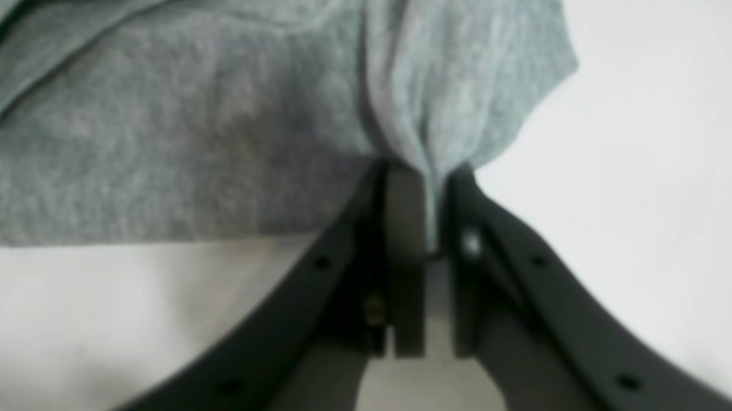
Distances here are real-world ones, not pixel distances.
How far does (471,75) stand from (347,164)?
0.037m

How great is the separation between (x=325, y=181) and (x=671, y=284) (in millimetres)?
102

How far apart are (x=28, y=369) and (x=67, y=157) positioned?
6.1 cm

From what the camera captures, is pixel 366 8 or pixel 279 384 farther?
pixel 366 8

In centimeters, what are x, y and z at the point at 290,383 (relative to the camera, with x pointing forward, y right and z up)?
(6.3, -1.0, -2.3)

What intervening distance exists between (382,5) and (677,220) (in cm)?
10.2

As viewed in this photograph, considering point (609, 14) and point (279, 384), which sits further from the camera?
point (609, 14)

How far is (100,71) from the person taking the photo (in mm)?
123

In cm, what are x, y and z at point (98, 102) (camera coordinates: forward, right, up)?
(12.3, -6.3, 2.5)

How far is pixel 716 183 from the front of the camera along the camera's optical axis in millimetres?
125

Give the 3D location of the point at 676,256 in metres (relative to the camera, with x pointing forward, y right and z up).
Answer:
(0.124, 0.090, -0.015)

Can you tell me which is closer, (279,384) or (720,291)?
(279,384)

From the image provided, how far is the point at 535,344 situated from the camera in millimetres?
68

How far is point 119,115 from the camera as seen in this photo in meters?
0.123

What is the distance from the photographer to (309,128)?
11.8cm

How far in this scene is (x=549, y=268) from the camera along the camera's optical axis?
0.254ft

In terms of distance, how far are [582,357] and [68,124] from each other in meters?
0.125

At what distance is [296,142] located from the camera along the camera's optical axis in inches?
4.70

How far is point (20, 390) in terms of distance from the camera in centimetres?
13.8

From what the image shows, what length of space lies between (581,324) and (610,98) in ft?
0.308

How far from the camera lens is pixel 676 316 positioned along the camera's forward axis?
0.122 metres
